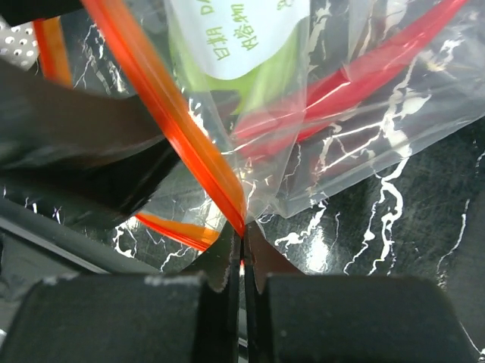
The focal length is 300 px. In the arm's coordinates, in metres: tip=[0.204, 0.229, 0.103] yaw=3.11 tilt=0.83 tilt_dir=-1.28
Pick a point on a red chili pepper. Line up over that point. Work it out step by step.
Red chili pepper: pixel (336, 94)
Where the gripper would land: (281, 199)
Gap right in the picture ≈ 0.041 m
Gap up in the picture ≈ 0.076 m
Picture right, in the arm's axes = (cos(yaw), sin(yaw)) = (cos(3.11), sin(3.11)) = (-1.000, 0.032)
Picture up, in the arm's axes = (-sin(yaw), cos(yaw)) = (-0.032, -1.000)
Move = gap right × picture right + gap up × picture up = 0.041 × (-1.000, 0.032) + 0.076 × (-0.032, -1.000) = (-0.043, -0.075) m
Goal = tip + move = (0.204, 0.229) + (-0.043, -0.075) = (0.161, 0.154) m
Length of the move = √((-0.043)² + (-0.075)²) = 0.086 m
Lined up to begin with (within 0.02 m)? 0.086 ≥ 0.02, so no
